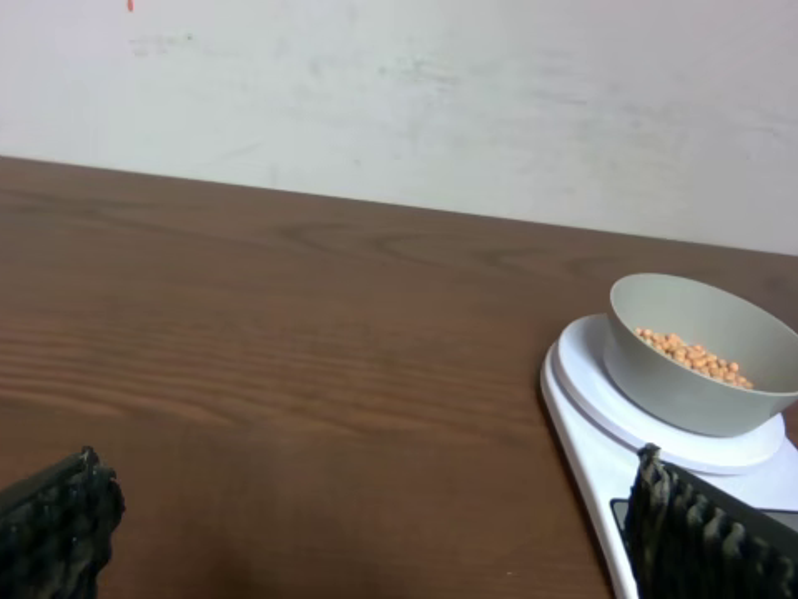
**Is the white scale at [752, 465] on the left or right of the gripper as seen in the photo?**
right

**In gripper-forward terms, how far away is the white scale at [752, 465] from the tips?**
160 mm

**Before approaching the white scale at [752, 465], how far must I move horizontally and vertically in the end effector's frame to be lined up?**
right by 211 mm, down by 144 mm

